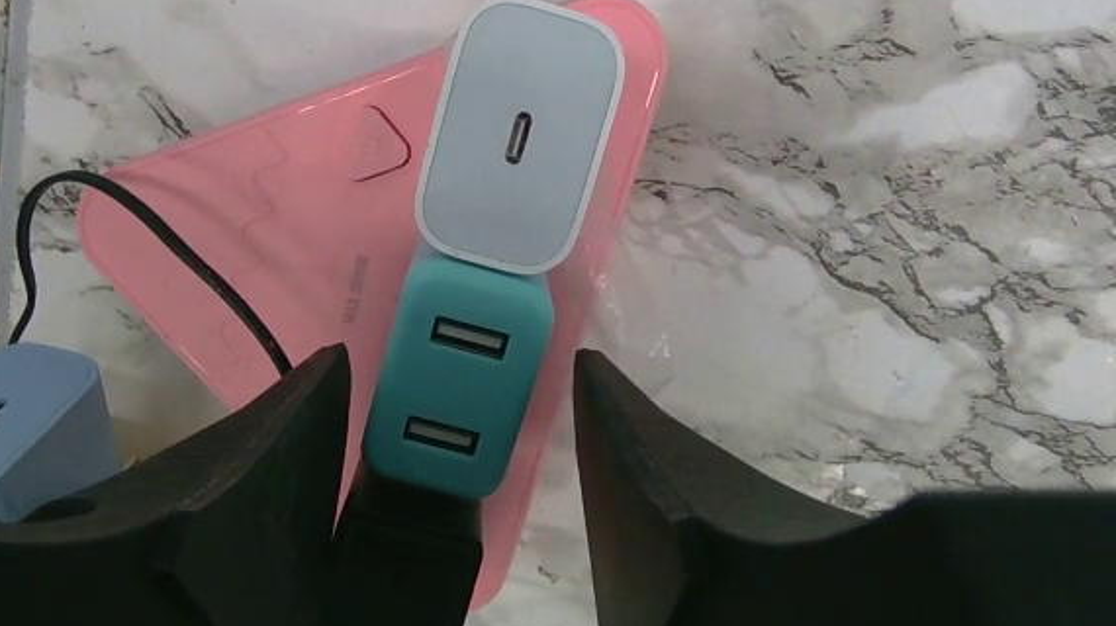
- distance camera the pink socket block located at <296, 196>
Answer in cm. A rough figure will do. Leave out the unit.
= 16
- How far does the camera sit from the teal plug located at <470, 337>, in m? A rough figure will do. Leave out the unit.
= 0.13
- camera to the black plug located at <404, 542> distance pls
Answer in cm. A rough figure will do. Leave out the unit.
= 13
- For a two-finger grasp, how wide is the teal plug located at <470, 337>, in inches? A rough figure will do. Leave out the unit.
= 1
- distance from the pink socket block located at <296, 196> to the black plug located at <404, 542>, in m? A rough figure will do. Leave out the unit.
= 0.08
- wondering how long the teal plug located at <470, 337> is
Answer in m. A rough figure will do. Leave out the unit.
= 0.04
